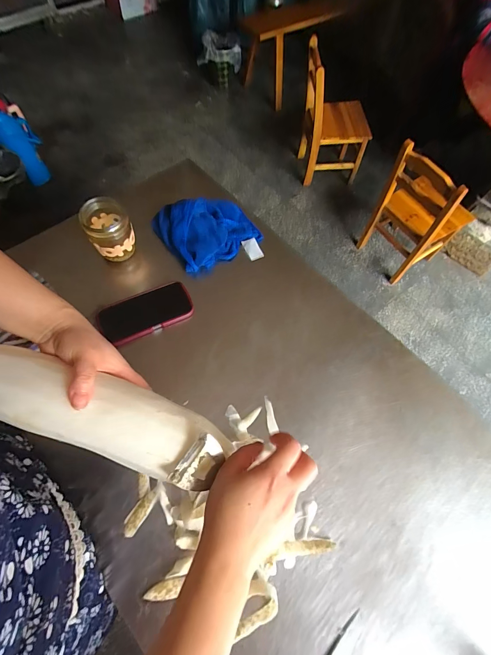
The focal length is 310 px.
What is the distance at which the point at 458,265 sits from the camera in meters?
1.811

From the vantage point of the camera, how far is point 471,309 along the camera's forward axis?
1.662 metres

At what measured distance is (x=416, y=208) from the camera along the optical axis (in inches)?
56.95

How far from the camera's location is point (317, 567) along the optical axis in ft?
1.431

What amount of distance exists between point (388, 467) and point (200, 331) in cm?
40.5

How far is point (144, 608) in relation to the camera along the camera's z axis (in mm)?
400

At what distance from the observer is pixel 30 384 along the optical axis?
11.37 inches

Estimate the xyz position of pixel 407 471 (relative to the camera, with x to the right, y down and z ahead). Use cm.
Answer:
(25.9, 23.0, 49.6)

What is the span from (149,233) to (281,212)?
1.427 meters

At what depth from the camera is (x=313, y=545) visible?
0.433m

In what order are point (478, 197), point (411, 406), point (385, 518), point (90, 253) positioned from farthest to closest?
point (478, 197)
point (90, 253)
point (411, 406)
point (385, 518)

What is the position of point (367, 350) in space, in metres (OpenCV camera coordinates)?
(0.230, 0.044, 0.585)

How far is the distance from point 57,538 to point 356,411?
446 millimetres

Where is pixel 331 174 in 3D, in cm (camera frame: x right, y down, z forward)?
(61.1, -109.5, 221.0)

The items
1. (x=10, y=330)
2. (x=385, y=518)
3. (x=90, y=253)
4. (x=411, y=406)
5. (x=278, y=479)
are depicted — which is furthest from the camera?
(x=90, y=253)

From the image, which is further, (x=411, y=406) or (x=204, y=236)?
(x=204, y=236)

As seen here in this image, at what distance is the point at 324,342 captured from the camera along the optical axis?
0.586 m

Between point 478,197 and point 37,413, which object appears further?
point 478,197

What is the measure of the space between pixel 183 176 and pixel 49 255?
335 millimetres

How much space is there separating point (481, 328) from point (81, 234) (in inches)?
72.86

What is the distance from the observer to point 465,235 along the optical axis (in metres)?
1.784

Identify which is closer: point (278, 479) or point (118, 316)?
point (278, 479)

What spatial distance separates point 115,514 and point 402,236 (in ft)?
6.546
